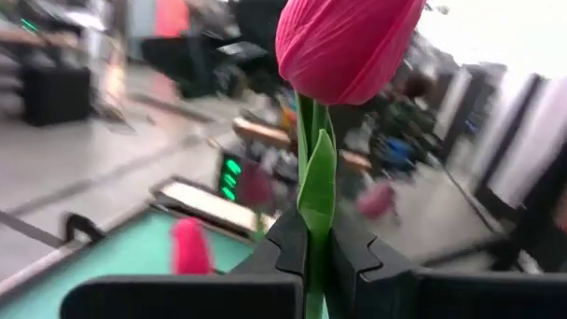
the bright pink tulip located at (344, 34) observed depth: 8.6 cm
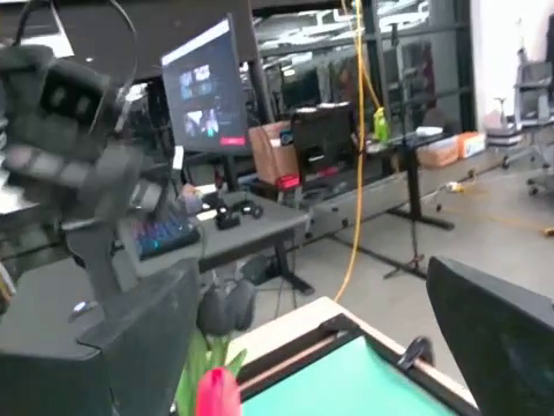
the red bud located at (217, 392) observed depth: 21.7 cm
